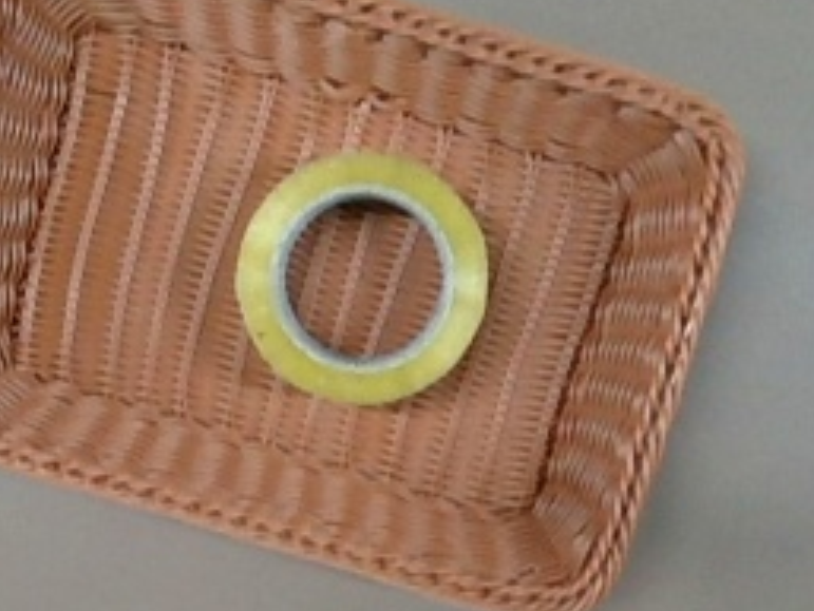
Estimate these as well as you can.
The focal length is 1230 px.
will need to grip the tape at (337, 182), how wide is it
Measure in cm. roughly 11.2 cm
The brown basket at (153, 71) is how far from the camera in cm? roughly 58.6 cm
Can you tell how far the tape at (337, 182) is from the camera in cm? roughly 54.5 cm
